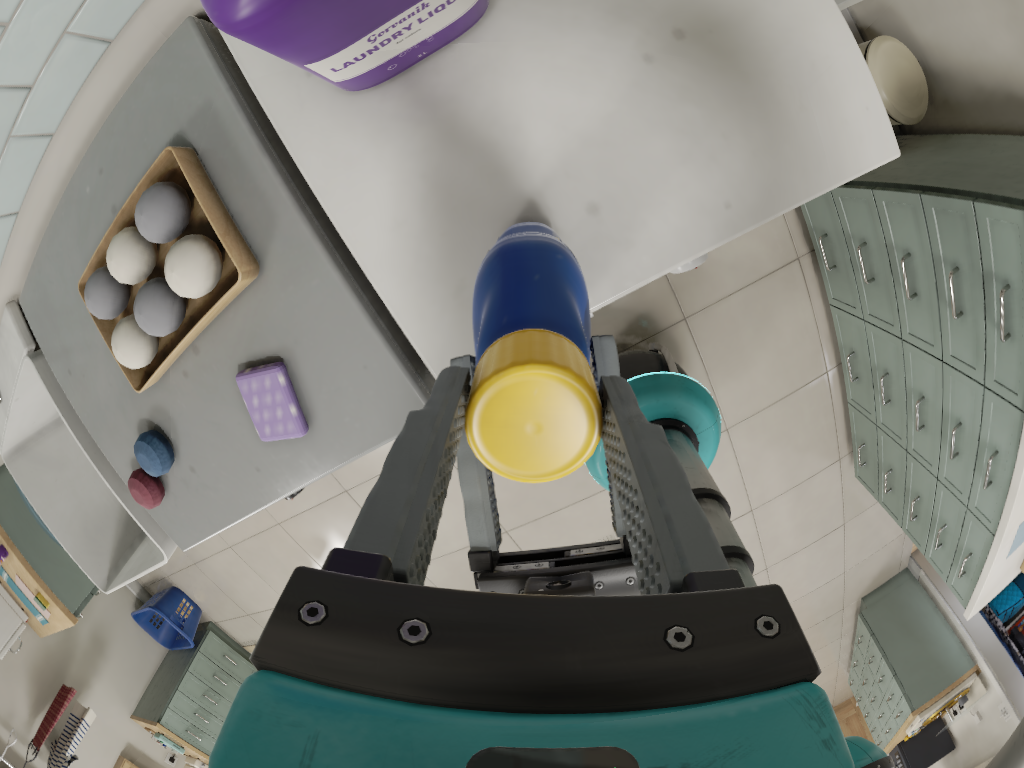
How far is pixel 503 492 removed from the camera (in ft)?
5.03

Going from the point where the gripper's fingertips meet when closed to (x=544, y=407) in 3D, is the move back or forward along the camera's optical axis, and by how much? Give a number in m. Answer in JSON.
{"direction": "back", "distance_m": 0.023}

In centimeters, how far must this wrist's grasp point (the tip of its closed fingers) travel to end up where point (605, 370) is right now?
5.1

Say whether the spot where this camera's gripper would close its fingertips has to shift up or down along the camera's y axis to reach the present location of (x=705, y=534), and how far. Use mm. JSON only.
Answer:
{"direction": "down", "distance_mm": 30}

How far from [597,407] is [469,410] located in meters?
0.04

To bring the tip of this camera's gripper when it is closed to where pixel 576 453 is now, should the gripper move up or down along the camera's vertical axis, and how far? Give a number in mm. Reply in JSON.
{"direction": "down", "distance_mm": 22}

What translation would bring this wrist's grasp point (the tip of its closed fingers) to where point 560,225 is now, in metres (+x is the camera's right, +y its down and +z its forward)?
(0.035, -0.144, 0.202)

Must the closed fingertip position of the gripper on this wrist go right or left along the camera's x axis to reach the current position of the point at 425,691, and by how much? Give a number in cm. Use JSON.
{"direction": "left", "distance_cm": 1.9}

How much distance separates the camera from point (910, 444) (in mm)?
898

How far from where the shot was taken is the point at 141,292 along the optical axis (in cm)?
34.1

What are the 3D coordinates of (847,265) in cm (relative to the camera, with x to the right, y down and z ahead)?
(92.0, -32.5, 91.6)

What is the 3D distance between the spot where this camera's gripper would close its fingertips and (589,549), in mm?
105

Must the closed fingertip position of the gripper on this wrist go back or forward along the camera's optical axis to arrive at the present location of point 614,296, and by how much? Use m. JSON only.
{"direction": "forward", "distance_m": 0.227}

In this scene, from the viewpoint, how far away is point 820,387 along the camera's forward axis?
1.33m

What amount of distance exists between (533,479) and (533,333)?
5.5 centimetres

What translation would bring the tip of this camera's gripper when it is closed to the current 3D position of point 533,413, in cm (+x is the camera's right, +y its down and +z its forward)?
(-0.1, 0.7, -2.2)

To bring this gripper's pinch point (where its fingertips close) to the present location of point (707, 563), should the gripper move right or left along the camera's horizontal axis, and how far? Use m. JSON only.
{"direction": "right", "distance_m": 0.031}

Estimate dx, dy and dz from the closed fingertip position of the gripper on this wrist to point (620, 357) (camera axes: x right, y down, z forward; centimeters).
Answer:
(28.2, -7.4, 97.3)

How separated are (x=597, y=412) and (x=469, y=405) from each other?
0.142ft

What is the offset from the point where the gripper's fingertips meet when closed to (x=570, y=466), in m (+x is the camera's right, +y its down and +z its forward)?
(0.013, 0.027, -0.013)
